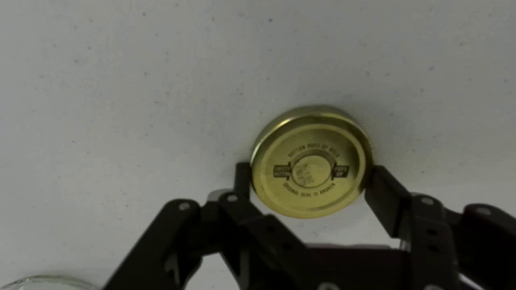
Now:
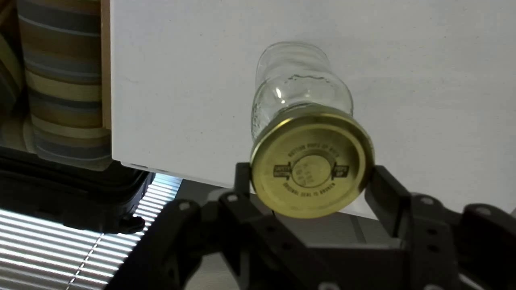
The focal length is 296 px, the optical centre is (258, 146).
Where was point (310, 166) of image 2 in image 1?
moved
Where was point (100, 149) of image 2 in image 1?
out of view
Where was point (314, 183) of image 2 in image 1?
moved
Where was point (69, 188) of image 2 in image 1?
out of view
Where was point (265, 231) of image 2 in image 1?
on the gripper
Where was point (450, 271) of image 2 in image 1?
on the gripper
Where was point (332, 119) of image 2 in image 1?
moved
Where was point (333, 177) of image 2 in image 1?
moved
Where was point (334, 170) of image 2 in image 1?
moved
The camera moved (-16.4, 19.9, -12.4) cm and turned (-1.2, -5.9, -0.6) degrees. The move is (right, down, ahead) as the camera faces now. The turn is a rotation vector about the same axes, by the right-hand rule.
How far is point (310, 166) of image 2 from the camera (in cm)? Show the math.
In image 1: it moved, so can't triangulate
Depth by eye ≈ 15.9 cm
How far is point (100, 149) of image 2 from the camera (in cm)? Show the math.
In image 1: out of view, so can't triangulate
Depth by eye ≈ 49.2 cm
